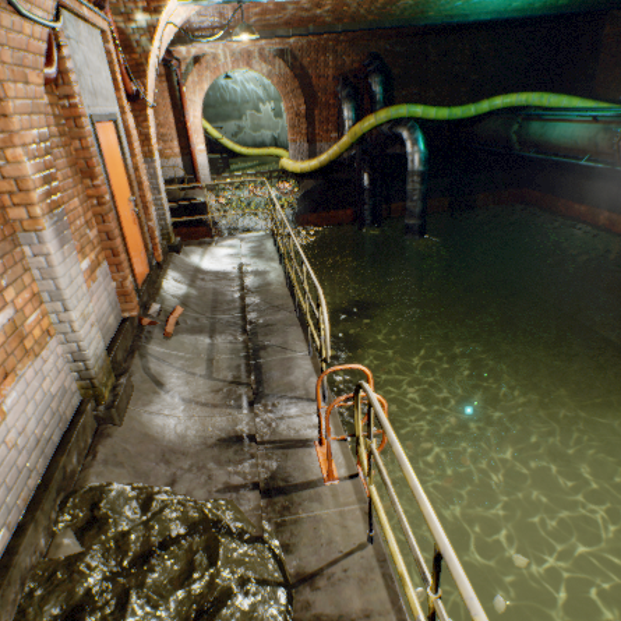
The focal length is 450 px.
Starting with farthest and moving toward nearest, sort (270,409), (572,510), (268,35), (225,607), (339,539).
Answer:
(268,35) > (572,510) > (270,409) > (339,539) > (225,607)

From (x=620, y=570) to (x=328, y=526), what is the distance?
320 inches

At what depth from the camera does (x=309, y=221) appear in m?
16.4

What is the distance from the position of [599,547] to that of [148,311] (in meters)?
9.54

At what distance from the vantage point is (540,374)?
13720 millimetres

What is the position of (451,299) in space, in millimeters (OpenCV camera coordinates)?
(5573, -366, 18050)

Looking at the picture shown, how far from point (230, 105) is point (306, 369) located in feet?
77.3

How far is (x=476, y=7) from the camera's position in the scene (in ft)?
39.1

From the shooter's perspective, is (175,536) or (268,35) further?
(268,35)

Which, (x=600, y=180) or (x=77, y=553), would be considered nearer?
(x=77, y=553)

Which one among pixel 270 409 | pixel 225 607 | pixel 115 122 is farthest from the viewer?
pixel 115 122

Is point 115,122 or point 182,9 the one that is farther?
point 182,9

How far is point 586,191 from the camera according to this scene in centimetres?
1410

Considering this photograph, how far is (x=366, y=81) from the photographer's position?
55.8 feet

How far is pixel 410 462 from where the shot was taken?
35.5 ft

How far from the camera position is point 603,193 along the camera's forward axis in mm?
13468

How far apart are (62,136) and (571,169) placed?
16.3m

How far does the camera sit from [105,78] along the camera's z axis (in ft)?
19.7

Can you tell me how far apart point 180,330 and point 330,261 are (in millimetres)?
11577

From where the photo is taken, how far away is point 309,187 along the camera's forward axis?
16005 millimetres

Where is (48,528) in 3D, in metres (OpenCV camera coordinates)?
(-1.72, 1.43, 2.76)

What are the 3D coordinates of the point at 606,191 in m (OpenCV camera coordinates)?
(8.43, -3.32, 13.37)

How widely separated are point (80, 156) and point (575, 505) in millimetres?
11168
